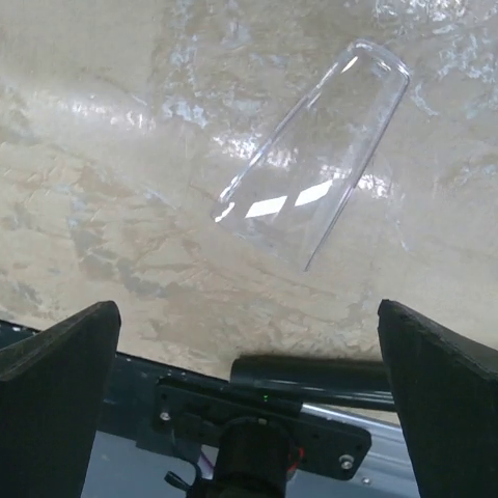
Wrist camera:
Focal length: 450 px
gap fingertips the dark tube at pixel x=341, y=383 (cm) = 22
